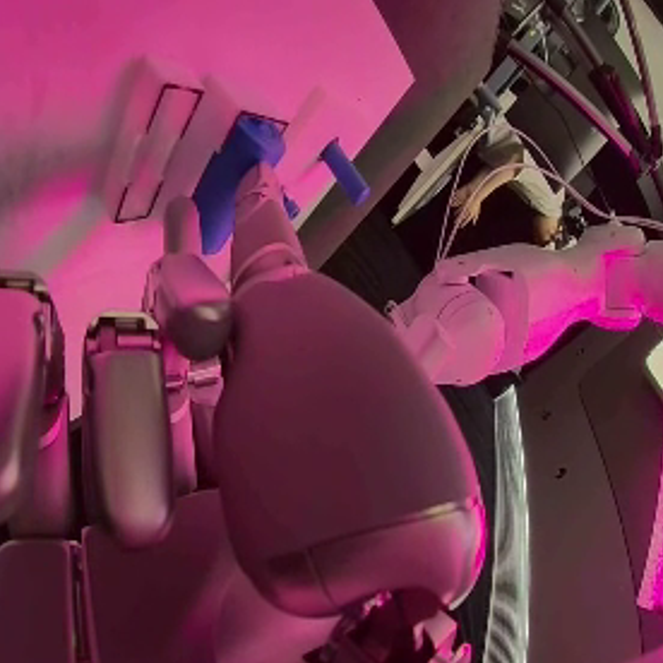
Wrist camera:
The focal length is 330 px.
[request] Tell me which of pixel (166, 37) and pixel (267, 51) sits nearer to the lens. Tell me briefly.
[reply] Pixel (166, 37), I think.
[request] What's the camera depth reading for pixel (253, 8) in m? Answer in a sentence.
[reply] That's 0.094m.
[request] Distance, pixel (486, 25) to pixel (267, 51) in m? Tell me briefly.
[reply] 0.370m or so.
